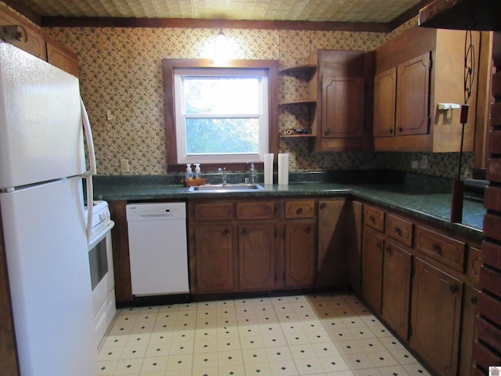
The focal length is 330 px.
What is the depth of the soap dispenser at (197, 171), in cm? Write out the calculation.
Edge pixels: (197, 163), (197, 178)
Physical size ≈ 14.6 cm
Size in the image = 178 − 163 = 15 px
Distance = focal length × physical size / size in the image = 330 × 14.6 / 15 = 321.2 cm
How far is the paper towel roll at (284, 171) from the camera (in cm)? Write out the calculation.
Edge pixels: (283, 153), (283, 185)
Physical size ≈ 30.8 cm
Size in the image = 185 − 153 = 32 px
Distance = focal length × physical size / size in the image = 330 × 30.8 / 32 = 317.6 cm
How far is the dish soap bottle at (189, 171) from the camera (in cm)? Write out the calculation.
Edge pixels: (189, 163), (189, 180)
Physical size ≈ 15.7 cm
Size in the image = 180 − 163 = 17 px
Distance = focal length × physical size / size in the image = 330 × 15.7 / 17 = 304.8 cm
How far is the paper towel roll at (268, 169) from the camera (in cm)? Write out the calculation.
Edge pixels: (268, 153), (268, 185)
Physical size ≈ 30.8 cm
Size in the image = 185 − 153 = 32 px
Distance = focal length × physical size / size in the image = 330 × 30.8 / 32 = 317.6 cm
